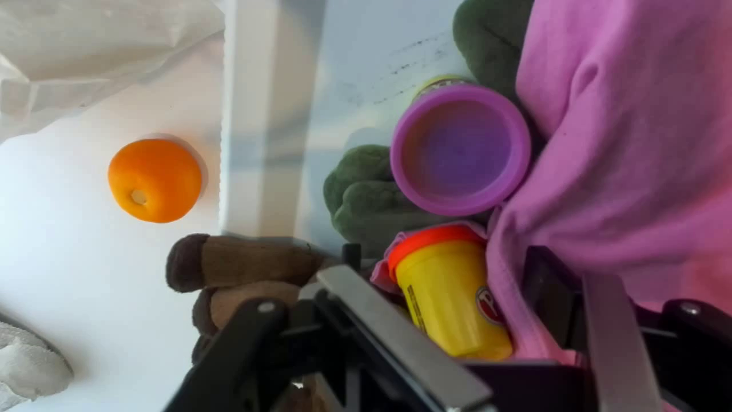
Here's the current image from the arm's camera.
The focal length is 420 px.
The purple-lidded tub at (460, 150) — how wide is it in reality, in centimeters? 5.1 cm.
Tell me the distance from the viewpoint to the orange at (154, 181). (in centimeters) 35.7 cm.
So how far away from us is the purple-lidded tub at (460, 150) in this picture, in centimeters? 16.1 cm.
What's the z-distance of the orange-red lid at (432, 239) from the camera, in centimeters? 18.1 cm.
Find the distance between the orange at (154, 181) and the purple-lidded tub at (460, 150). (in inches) 11.5 in.
